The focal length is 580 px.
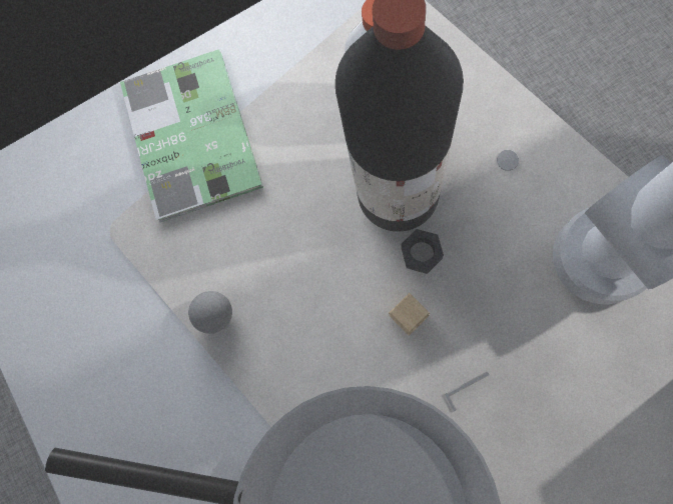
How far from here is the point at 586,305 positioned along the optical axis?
0.574m

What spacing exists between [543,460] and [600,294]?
0.168 metres

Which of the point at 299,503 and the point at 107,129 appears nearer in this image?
the point at 299,503

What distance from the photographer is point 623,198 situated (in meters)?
0.432

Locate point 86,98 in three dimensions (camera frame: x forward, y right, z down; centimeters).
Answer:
(89.9, -37.8, -23.3)

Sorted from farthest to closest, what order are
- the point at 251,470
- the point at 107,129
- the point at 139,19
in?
1. the point at 139,19
2. the point at 107,129
3. the point at 251,470

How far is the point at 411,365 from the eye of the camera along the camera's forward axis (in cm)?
57.8

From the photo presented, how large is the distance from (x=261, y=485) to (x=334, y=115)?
0.391 m

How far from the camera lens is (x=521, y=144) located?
61.9 cm

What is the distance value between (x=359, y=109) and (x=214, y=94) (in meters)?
0.327

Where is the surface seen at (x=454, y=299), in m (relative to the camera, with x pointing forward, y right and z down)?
(0.589, 0.121, 0.049)

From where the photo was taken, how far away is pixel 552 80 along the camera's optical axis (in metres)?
1.289

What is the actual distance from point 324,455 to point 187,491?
129 millimetres

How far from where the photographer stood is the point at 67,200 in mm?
660

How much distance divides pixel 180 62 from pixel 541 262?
1.501 feet

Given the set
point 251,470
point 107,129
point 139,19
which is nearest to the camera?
point 251,470

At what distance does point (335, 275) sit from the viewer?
1.992 feet

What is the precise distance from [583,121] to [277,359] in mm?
984

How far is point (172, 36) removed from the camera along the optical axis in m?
0.880

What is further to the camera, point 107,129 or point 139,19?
point 139,19

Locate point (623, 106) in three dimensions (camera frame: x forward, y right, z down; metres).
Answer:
(1.258, 0.636, -0.322)

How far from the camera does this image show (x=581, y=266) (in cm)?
54.9
